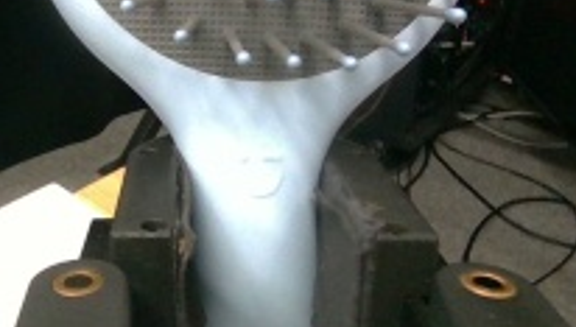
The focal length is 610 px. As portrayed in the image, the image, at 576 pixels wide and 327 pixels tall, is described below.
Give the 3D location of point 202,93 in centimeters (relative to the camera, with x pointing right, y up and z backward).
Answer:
(-1.3, 1.0, -8.9)

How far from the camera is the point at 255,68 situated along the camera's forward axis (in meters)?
0.09

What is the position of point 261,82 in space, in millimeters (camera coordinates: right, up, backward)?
(-4, 12, -90)

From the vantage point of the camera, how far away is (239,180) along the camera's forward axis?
90 millimetres

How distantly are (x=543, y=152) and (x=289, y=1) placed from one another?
184.8 cm

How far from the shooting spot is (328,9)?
0.09 metres

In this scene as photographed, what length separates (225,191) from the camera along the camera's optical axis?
0.297ft

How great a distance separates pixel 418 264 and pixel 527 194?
5.445 ft

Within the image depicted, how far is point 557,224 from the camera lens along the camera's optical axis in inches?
60.86

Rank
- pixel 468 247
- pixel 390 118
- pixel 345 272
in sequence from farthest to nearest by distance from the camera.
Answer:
pixel 390 118
pixel 468 247
pixel 345 272

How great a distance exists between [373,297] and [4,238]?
41.0cm

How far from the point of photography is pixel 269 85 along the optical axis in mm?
90

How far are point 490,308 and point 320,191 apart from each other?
3.3 centimetres

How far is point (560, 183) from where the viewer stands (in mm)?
1691

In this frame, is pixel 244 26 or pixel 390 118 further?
pixel 390 118

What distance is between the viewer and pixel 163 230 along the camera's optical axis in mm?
73

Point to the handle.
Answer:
(247,283)
